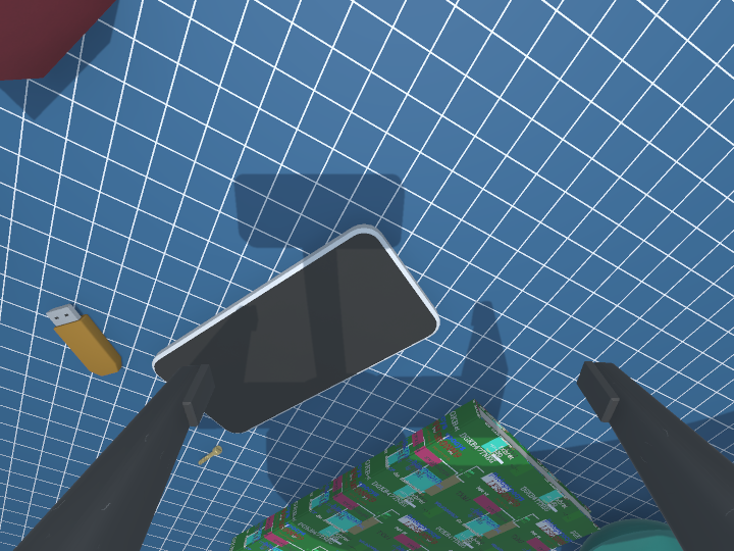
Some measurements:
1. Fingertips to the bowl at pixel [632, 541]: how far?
I estimate 35.3 cm.
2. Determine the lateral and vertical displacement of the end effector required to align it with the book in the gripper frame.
3.9 cm to the right and 19.2 cm down, then it's aligned.
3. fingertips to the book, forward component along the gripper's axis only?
Around 7.5 cm to go.
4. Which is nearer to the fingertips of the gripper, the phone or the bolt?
Looks like the phone.
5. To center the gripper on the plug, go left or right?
My answer: left.
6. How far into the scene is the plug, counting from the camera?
About 21.7 cm from the camera.
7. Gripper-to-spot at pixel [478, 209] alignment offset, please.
4.6 cm to the right and 1.6 cm up to line up with the spot at pixel [478, 209].
